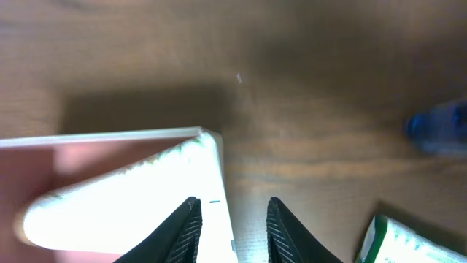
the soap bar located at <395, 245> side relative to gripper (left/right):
right
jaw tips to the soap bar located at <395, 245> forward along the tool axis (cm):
7
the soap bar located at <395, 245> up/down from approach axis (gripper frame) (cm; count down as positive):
10
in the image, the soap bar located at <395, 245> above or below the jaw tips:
below
